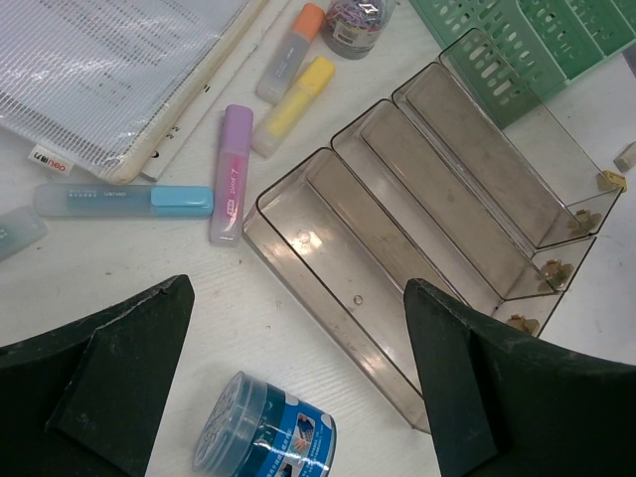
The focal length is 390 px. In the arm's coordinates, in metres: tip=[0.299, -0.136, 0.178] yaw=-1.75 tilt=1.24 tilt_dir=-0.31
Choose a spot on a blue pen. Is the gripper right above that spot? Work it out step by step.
Blue pen: at (56, 199)
Where the gripper would land: (228, 329)
Offset right in the image ≈ -0.130 m
Offset up in the image ≈ 0.083 m
Image right, in the arm's axes = (cos(yaw), sin(yaw)) = (cos(-1.75), sin(-1.75)) = (-0.178, -0.984)
Image up, in the arm's axes = (-sin(yaw), cos(yaw)) = (0.984, -0.178)
Move = offset right × image right + offset up × image up = -0.130 × (-0.178, -0.984) + 0.083 × (0.984, -0.178) = (0.105, 0.113) m
New position = tip + move = (0.299, -0.136) + (0.105, 0.113) = (0.404, -0.023) m
Distance to move = √(0.105² + 0.113²) = 0.154 m
Lined up (within 0.02 m)? 0.154 ≥ 0.02, so no
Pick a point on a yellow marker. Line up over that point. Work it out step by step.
Yellow marker: at (274, 128)
Where the gripper would land: (228, 329)
Offset right in the image ≈ 0.024 m
Offset up in the image ≈ 0.170 m
Image right, in the arm's axes = (cos(yaw), sin(yaw)) = (cos(-1.75), sin(-1.75)) = (-0.178, -0.984)
Image up, in the arm's axes = (-sin(yaw), cos(yaw)) = (0.984, -0.178)
Move = offset right × image right + offset up × image up = 0.024 × (-0.178, -0.984) + 0.170 × (0.984, -0.178) = (0.163, -0.054) m
New position = tip + move = (0.299, -0.136) + (0.163, -0.054) = (0.462, -0.190) m
Distance to move = √(0.163² + (-0.054)²) = 0.172 m
Lined up before the move (within 0.02 m)? 0.172 ≥ 0.02, so no
